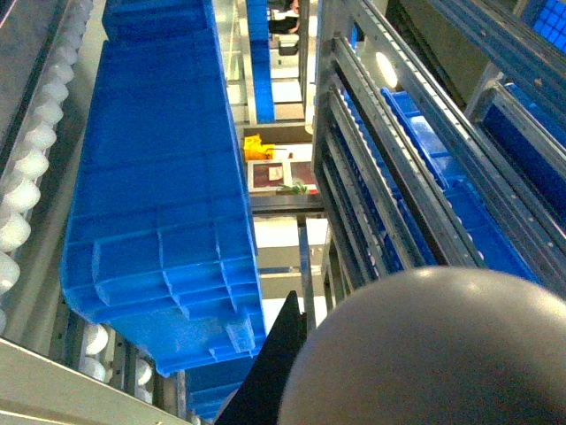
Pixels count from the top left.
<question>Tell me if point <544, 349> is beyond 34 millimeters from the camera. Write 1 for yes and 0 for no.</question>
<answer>1</answer>
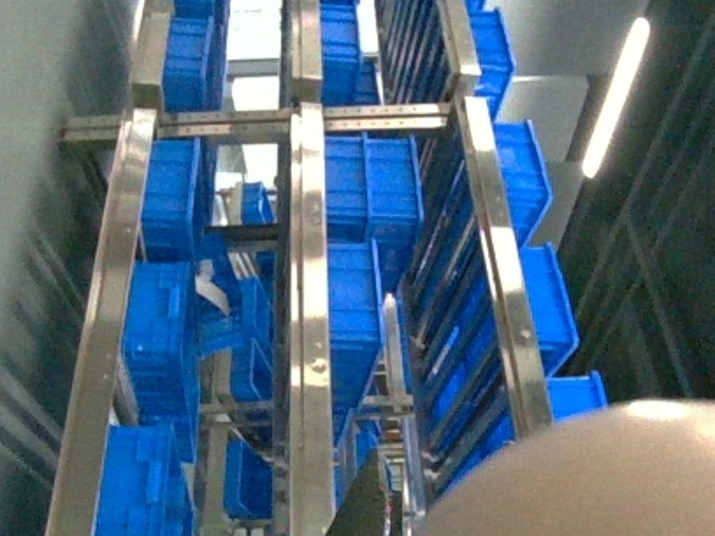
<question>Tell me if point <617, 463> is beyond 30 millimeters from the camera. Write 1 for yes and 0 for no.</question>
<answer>1</answer>
